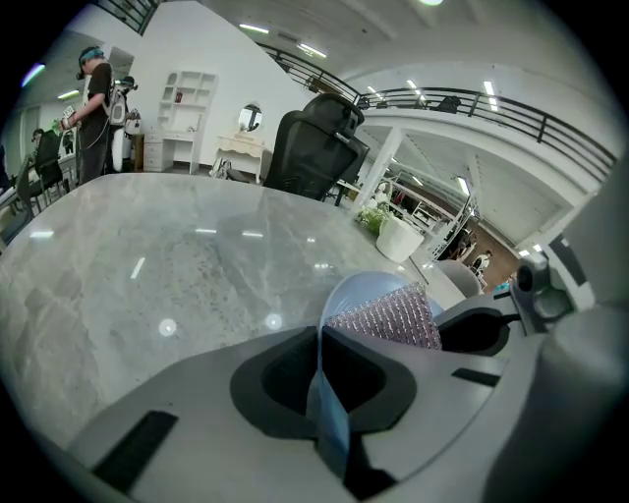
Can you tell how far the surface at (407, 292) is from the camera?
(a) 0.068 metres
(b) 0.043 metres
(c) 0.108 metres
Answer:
(c)
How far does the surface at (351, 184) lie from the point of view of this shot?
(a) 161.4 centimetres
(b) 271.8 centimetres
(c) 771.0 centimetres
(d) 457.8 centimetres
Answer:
(a)
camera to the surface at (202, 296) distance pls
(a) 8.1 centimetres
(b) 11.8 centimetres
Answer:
(b)
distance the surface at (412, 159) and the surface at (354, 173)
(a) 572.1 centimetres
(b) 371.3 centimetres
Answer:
(b)
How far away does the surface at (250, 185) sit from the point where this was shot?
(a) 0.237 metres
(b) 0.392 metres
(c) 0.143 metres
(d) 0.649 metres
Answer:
(b)
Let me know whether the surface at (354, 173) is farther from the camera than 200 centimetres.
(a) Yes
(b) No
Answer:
(b)
